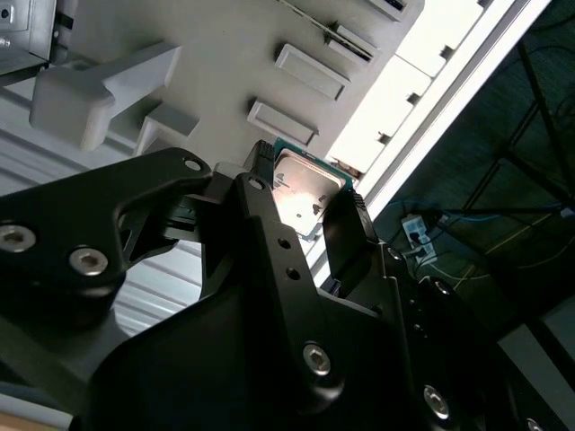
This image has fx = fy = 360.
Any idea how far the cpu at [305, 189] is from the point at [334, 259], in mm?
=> 32 mm
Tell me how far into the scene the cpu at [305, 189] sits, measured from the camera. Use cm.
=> 15.1 cm
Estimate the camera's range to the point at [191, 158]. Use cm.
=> 11.2 cm
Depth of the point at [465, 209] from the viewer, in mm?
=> 1146 mm
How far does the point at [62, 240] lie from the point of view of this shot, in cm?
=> 6.5 cm
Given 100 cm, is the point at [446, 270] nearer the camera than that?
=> no
